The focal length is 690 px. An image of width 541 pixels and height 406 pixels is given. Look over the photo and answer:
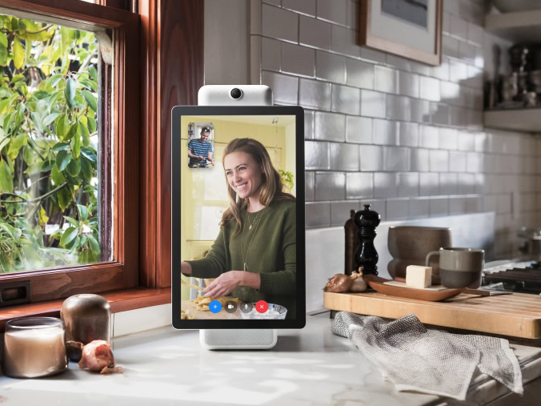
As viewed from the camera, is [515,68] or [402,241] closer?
[402,241]

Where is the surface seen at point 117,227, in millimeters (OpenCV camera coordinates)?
(-355, 56, 1574)

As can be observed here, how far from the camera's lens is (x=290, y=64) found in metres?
1.88

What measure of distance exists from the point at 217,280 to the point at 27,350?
1.27 feet

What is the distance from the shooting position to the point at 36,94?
1.44 m

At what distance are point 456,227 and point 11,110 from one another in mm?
1849

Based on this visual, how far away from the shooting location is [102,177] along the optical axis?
158 centimetres

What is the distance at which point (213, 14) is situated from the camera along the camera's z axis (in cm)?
170

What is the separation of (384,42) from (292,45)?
481 mm

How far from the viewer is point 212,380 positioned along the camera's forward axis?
1.15m

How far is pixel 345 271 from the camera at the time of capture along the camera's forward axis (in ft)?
6.16

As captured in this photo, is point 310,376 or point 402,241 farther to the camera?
point 402,241

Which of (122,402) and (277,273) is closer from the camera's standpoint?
(122,402)

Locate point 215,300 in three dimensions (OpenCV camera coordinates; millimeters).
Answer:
(-108, 192, 1348)

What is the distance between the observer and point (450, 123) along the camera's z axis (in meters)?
2.72

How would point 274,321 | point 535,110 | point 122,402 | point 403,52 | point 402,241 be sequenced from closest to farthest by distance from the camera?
point 122,402, point 274,321, point 402,241, point 403,52, point 535,110

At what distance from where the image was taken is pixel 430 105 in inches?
101

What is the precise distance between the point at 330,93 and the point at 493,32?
1326mm

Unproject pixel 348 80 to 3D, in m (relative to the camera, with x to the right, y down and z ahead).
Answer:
(0.24, -0.37, 2.12)

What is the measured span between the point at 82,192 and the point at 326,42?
0.88 metres

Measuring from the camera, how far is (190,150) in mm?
1363

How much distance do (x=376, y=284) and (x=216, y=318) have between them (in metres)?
0.45

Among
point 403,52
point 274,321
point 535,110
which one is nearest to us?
point 274,321
